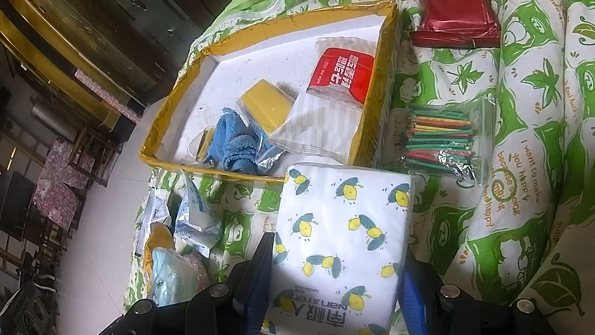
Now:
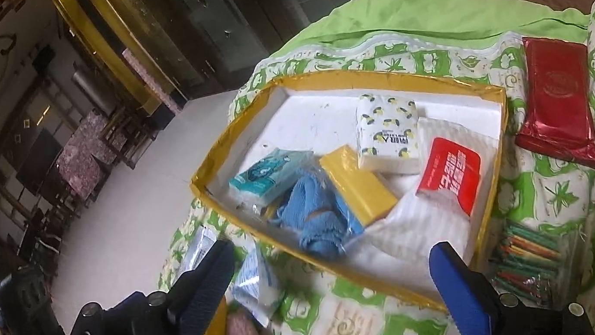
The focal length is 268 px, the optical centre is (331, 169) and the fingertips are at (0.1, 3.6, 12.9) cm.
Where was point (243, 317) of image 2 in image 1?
[190, 255]
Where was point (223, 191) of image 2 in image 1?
[169, 156]
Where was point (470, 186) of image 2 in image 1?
[362, 80]
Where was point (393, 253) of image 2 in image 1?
[298, 152]
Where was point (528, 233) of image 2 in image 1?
[432, 112]
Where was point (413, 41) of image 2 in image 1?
out of view
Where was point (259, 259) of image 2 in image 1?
[191, 189]
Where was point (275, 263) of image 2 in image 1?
[213, 201]
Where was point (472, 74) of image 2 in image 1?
[370, 0]
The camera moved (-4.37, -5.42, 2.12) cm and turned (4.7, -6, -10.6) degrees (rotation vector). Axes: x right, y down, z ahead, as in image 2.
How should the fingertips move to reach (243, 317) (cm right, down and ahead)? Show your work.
Same point in image 1: (190, 255)
Lens distortion: too large to triangulate
Depth ≈ 19.3 cm
Right of the camera ≈ -7.5 cm
Down from the camera ≈ 12.6 cm
From the fingertips = (right, down, depth) - fingertips = (-7.5, 12.6, 19.3) - (0.1, 3.6, 12.9) = (-7.6, 9.0, 6.4) cm
Would closing now pinch that exact spot? no
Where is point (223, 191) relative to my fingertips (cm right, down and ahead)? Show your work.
Same point in image 1: (169, 156)
Lens distortion: too large to triangulate
Depth ≈ 30.8 cm
Right of the camera ≈ -13.3 cm
Down from the camera ≈ 2.7 cm
From the fingertips = (right, down, depth) - fingertips = (-13.3, 2.7, 30.8) - (0.1, 3.6, 12.9) = (-13.4, -0.9, 17.9) cm
Would closing now pinch that exact spot? no
